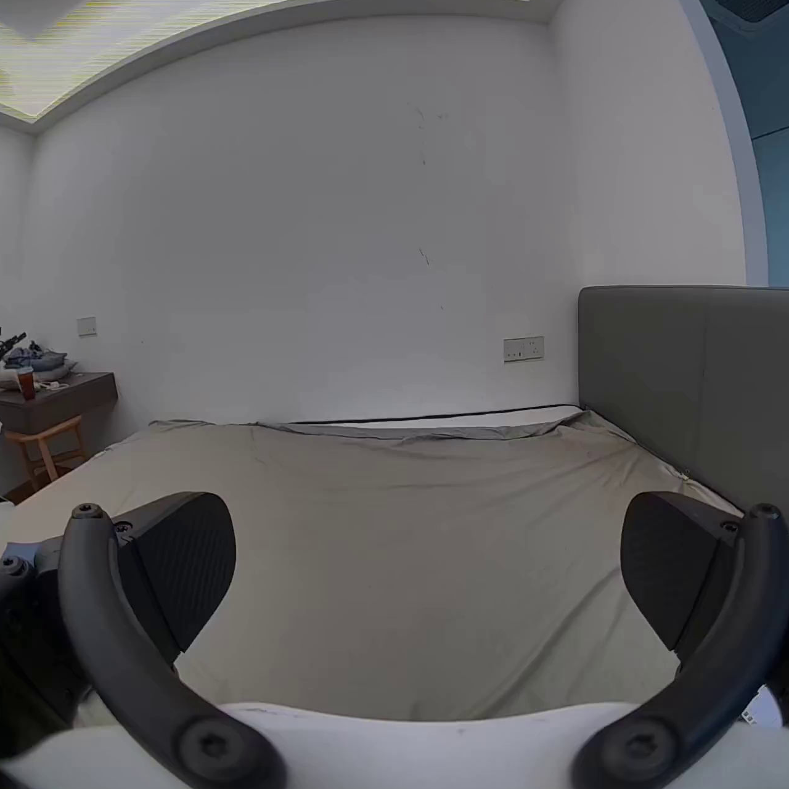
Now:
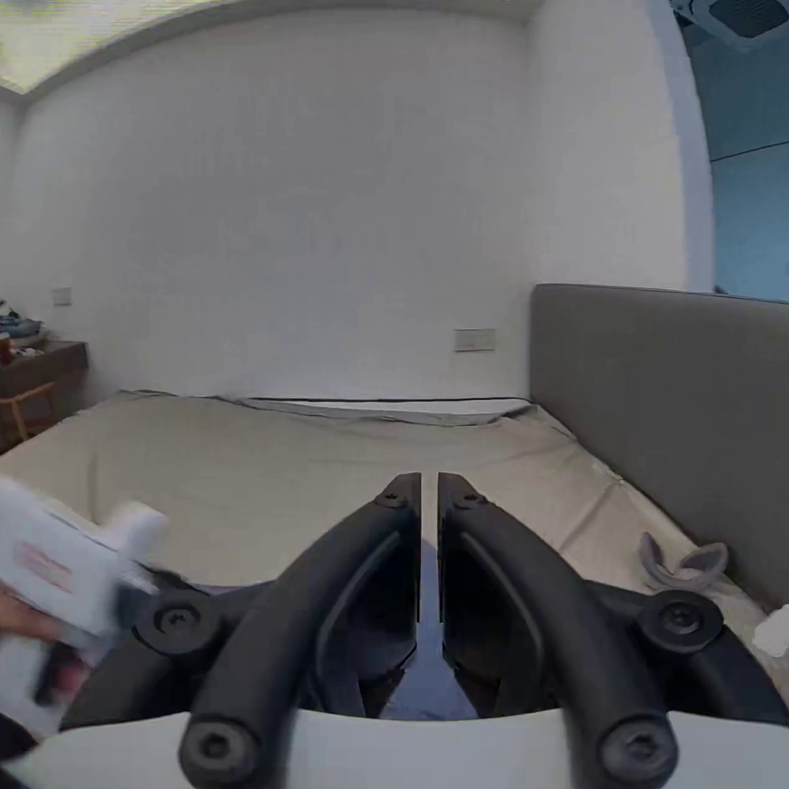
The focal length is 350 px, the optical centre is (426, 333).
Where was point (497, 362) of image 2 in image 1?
[545, 369]
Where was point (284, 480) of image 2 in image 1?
[349, 511]
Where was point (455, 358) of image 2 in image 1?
[504, 369]
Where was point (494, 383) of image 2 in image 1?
[543, 391]
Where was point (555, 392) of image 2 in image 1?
[607, 396]
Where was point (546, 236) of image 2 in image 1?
[586, 238]
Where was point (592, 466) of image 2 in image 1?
[658, 469]
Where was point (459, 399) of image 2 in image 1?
[510, 410]
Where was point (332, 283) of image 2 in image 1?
[374, 299]
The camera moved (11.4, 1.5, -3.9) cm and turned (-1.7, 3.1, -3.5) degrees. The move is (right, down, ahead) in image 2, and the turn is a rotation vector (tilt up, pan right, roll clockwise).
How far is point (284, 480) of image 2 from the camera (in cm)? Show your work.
Match in image 1: (349, 511)
Lens distortion: too large to triangulate
Estimated depth ≈ 81.4 cm
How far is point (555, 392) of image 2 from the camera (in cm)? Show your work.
Match in image 1: (607, 396)
Lens distortion: too large to triangulate
Estimated depth ≈ 123.2 cm
